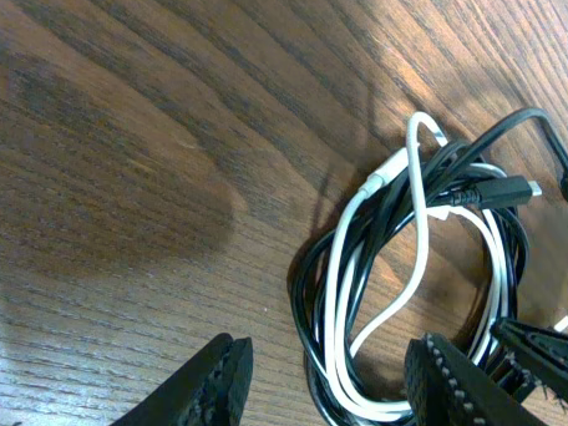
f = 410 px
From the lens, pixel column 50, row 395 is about 4.3 inches away.
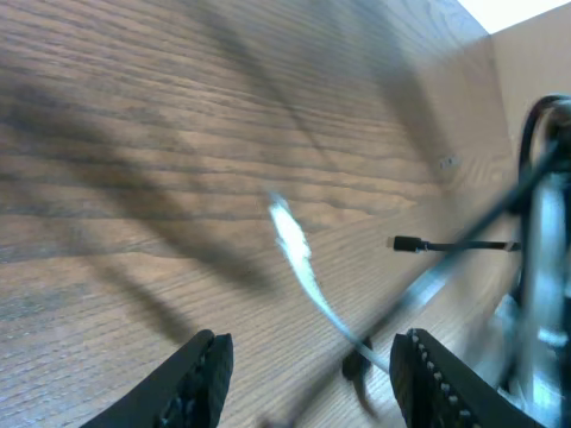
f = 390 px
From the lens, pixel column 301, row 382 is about 9.6 inches away.
